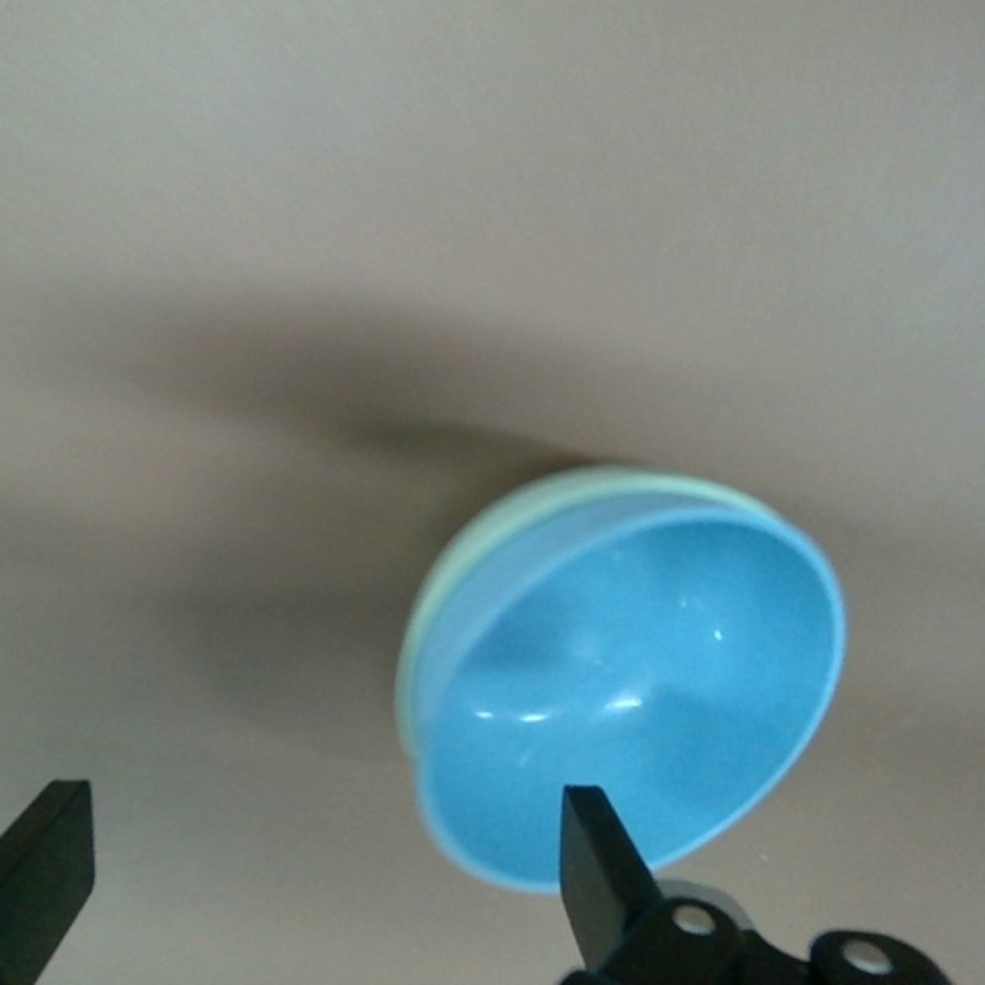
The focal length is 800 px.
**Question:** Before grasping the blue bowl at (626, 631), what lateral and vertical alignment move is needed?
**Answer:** 91 millimeters to the right, 11 millimeters up

